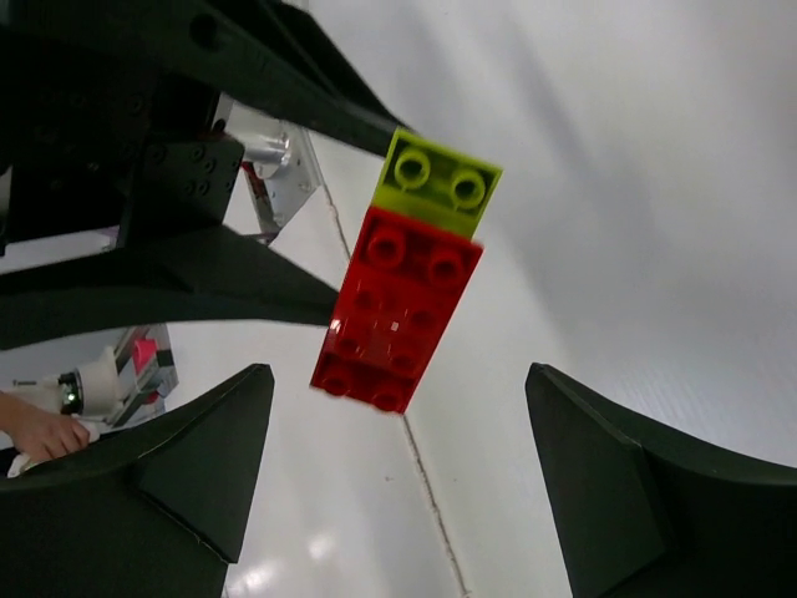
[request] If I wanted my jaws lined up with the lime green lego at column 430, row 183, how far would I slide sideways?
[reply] 0.4 inches to the right
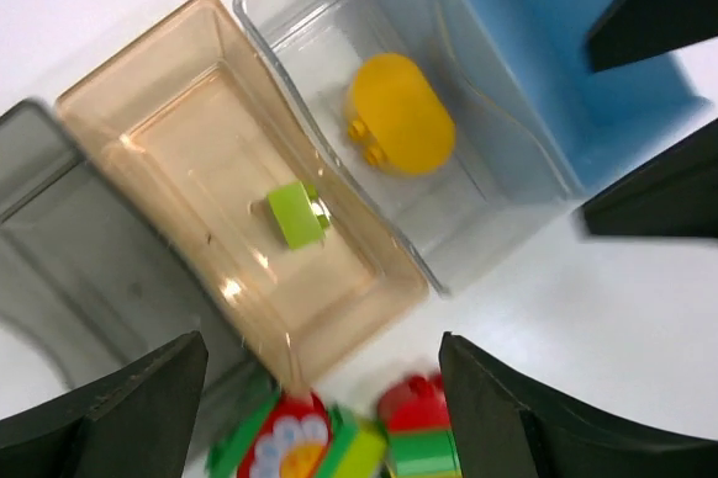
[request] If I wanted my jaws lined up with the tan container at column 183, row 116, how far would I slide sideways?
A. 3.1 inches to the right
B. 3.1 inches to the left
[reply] B. 3.1 inches to the left
